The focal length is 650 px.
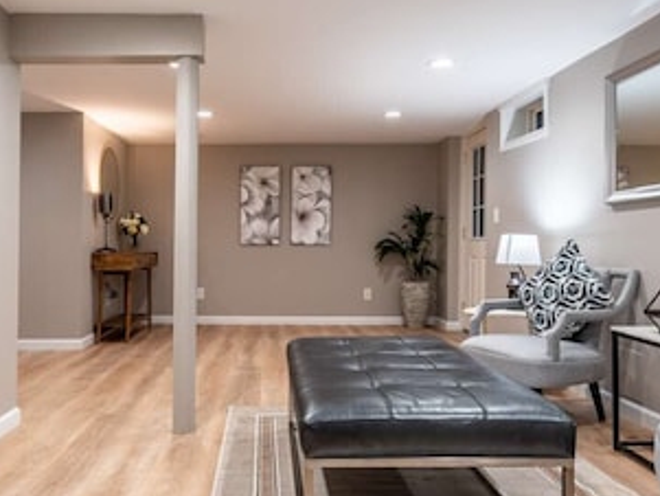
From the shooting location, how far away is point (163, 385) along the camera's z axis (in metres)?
4.37

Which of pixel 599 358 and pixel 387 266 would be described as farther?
pixel 387 266

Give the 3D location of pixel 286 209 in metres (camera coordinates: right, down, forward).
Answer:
(-0.49, -0.43, 7.60)

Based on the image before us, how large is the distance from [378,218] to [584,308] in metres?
4.31

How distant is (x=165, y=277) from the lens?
7.57 metres

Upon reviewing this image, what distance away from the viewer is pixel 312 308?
7.65m

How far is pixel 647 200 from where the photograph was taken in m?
3.30

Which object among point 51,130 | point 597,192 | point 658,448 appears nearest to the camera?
point 658,448

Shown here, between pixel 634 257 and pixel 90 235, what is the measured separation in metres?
4.75

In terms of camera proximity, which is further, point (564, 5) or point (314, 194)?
point (314, 194)

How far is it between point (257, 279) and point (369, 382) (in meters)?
5.52

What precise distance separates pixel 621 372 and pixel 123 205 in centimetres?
571

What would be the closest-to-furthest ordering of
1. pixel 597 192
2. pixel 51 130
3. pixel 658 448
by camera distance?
pixel 658 448
pixel 597 192
pixel 51 130

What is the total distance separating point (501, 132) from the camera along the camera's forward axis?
5.45 meters

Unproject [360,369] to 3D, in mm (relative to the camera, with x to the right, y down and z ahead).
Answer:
(122, 465, 2433)

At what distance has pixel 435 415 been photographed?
1807 mm

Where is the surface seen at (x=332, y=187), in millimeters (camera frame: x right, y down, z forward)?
(45, -690, 7602)

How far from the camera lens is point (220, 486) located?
2.51 meters

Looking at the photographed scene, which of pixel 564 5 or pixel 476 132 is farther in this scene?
pixel 476 132

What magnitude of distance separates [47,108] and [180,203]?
3063 mm

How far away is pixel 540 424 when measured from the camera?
5.82 ft

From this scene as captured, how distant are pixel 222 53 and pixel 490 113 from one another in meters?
2.69

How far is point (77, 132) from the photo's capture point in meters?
5.96
